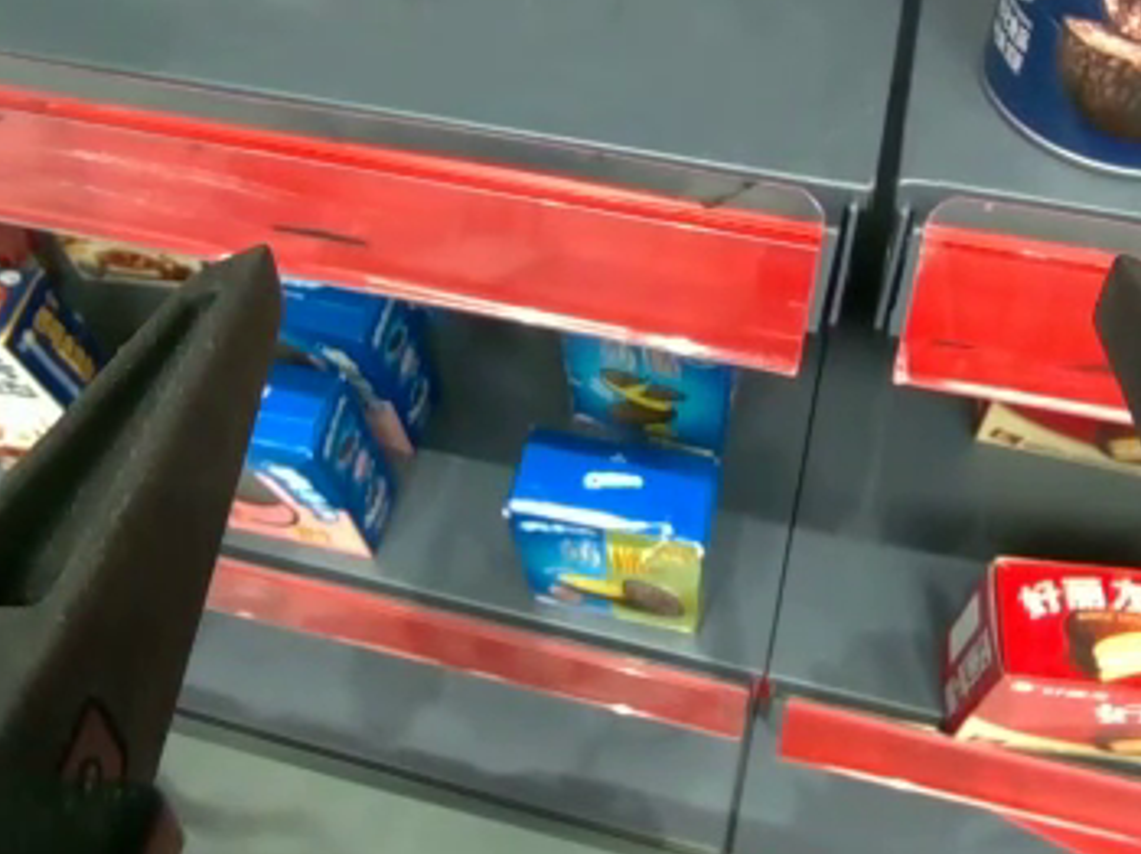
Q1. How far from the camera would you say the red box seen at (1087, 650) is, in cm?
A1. About 48.3 cm.

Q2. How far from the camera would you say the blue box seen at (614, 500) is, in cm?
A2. About 51.3 cm.

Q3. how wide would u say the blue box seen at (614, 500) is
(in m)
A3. About 0.099 m.

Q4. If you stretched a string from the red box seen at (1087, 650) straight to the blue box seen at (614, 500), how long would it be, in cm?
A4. About 22.4 cm.

